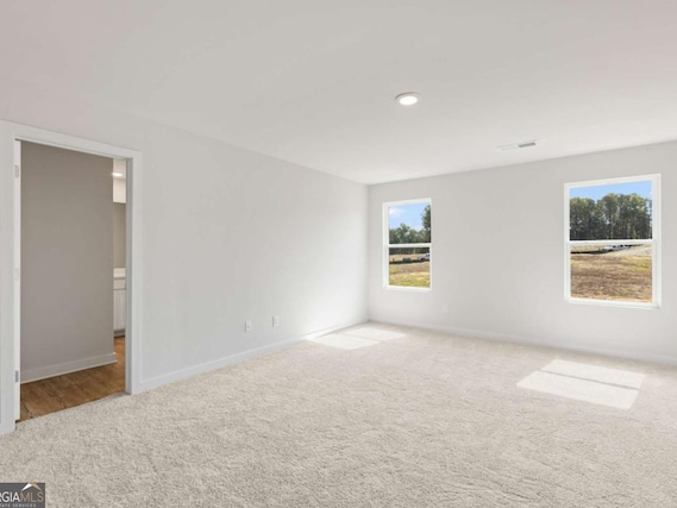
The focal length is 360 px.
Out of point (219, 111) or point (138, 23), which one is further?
point (219, 111)

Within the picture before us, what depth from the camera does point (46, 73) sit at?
250 centimetres

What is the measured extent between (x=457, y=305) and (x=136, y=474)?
4480 millimetres

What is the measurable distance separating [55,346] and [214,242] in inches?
78.0

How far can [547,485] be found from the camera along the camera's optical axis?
6.25ft

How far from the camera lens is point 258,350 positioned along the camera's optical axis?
4.38m

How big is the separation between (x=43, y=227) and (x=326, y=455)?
3658mm

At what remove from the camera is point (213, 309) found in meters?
3.90

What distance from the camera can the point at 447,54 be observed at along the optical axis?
2175 millimetres

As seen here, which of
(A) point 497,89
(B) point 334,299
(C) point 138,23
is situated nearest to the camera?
(C) point 138,23

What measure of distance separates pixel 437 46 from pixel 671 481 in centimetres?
276

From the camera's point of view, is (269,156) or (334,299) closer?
(269,156)

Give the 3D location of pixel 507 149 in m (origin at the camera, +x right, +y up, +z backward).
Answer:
(1.98, 1.22, -4.16)

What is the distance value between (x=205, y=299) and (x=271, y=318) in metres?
0.99

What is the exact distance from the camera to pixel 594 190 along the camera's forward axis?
4.39 meters

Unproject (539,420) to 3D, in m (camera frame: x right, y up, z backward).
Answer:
(1.50, -1.24, -2.64)

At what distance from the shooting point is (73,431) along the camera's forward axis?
257 cm

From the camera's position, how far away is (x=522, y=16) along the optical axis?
5.96 ft

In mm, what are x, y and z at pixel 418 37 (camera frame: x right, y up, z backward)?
(451, 1220, -2021)

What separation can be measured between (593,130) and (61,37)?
4.29 meters

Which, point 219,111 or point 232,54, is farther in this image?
point 219,111

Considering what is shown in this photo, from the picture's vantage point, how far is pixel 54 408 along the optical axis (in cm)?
299

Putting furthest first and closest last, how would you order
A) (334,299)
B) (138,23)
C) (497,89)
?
(334,299) → (497,89) → (138,23)
